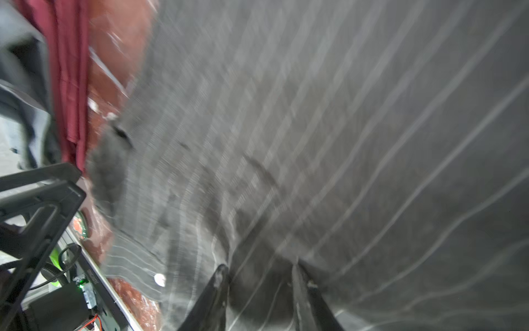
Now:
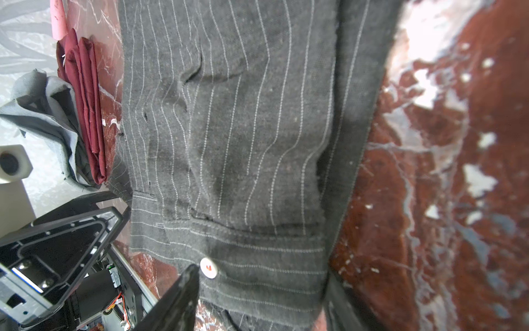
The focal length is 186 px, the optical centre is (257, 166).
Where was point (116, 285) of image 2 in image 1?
[90, 306]
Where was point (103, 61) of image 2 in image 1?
[108, 22]
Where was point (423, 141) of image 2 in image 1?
out of view
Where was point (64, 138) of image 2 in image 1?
[24, 113]
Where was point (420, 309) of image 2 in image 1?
out of view
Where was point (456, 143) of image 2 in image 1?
out of view
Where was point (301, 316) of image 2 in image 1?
out of view
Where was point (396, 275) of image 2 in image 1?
out of view
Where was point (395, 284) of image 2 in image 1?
out of view
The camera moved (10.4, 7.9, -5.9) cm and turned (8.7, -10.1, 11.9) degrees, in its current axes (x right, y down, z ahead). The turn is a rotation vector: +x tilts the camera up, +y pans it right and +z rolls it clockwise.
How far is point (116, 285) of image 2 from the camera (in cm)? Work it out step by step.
Same point in image 1: (90, 306)
Lens distortion: small, but non-square pixels can throw off triangulation
Depth ≈ 33.8 cm
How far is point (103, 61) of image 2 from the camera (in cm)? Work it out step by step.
Same point in image 1: (108, 22)
Lens distortion: small, but non-square pixels can throw off triangulation
Depth ≈ 29.0 cm
